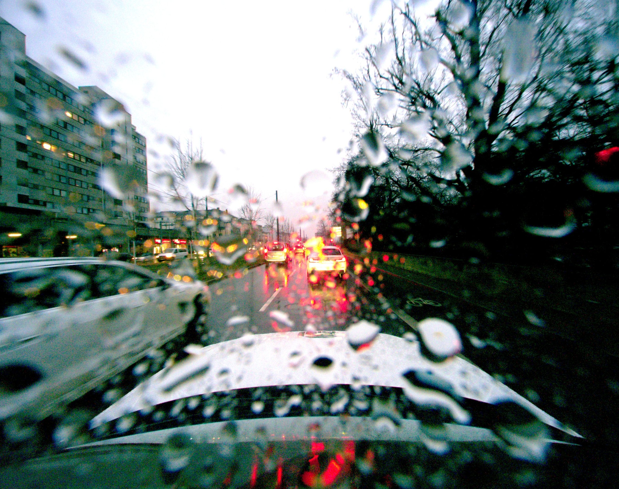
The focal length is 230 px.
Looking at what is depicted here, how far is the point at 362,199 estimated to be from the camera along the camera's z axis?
24.0 metres

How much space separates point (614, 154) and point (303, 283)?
953 centimetres

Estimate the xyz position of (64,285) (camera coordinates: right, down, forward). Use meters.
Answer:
(-2.27, 0.38, 2.11)

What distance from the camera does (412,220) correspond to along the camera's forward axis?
13970 mm

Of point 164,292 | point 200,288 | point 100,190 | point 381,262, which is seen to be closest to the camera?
point 164,292

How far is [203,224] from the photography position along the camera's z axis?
48275 millimetres

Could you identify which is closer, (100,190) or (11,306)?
(11,306)

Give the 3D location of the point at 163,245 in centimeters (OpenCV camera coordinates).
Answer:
(-4388, 71, 6755)

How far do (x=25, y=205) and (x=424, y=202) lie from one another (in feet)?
193

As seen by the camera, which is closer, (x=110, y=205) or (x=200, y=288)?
(x=200, y=288)

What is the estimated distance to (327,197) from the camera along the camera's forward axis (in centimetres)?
5232

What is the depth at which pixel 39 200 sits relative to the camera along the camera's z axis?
1643 inches

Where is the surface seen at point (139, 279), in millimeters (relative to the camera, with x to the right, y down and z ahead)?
(-2248, 463, 2993)

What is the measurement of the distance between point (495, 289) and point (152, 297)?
749 cm

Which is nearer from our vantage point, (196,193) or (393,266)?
(196,193)

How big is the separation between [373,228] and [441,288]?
16516 mm

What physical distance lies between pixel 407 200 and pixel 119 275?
15814mm

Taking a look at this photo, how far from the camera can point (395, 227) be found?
16.3 m

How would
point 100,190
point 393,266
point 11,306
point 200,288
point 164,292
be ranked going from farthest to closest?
point 100,190
point 393,266
point 200,288
point 164,292
point 11,306

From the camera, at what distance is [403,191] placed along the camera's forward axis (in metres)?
15.4

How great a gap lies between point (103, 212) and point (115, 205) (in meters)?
2.92

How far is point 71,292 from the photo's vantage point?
2.08 meters

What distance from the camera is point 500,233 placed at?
7.28 m
